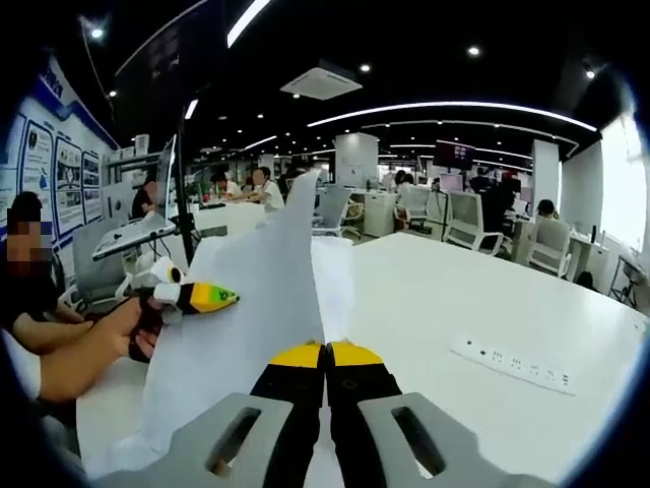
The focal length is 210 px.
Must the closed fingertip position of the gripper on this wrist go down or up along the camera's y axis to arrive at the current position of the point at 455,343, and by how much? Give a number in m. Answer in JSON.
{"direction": "down", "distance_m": 0.107}

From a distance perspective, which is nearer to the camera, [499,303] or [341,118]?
[499,303]

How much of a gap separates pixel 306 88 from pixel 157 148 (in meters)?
3.563

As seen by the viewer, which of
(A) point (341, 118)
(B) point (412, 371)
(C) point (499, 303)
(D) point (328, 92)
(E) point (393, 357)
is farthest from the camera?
(A) point (341, 118)

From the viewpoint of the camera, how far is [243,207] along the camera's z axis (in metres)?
1.898

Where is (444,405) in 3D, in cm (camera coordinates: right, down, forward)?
(14.8, 19.6, 17.9)

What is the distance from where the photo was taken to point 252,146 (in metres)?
5.139

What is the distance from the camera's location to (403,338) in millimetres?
316

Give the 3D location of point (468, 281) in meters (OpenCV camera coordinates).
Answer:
(0.396, 0.094, 0.490)

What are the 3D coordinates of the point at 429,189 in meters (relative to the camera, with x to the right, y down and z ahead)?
(1.776, -0.981, 3.262)

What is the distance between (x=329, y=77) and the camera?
91.20 inches

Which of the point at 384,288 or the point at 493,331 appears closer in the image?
the point at 493,331

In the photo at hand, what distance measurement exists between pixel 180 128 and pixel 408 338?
834 mm

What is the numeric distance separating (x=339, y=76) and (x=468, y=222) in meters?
2.510

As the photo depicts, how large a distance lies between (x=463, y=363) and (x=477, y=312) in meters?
0.167

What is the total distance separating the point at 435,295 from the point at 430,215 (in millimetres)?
3348

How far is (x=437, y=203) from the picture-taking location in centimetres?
321.5

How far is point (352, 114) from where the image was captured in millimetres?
4151

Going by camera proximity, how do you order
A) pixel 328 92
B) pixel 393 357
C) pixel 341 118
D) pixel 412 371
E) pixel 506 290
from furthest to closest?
pixel 341 118 > pixel 328 92 > pixel 506 290 > pixel 393 357 > pixel 412 371

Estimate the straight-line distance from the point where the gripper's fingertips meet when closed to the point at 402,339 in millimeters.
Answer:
241

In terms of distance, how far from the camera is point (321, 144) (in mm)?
5411

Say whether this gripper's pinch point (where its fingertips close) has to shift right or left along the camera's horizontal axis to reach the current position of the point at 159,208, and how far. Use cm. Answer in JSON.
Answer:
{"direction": "left", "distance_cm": 53.7}

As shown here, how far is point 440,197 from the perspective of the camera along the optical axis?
10.533ft

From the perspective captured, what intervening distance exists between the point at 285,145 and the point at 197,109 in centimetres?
261.5

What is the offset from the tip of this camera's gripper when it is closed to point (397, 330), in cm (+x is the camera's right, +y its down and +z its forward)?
(11.4, 9.0, 20.8)

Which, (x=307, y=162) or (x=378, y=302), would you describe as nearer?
(x=378, y=302)

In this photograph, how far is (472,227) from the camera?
5.457 ft
